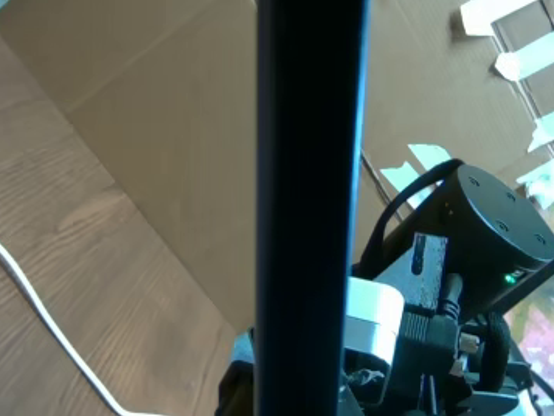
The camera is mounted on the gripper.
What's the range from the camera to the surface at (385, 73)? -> around 0.920 m
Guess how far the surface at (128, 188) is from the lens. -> around 1.027 m
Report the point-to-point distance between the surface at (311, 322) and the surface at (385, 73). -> around 0.923 m
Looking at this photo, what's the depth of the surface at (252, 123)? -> around 0.966 m
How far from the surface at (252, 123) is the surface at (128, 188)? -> around 0.290 m
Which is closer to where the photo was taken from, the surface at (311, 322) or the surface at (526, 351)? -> the surface at (311, 322)
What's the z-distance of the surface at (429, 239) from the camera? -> around 0.220 m
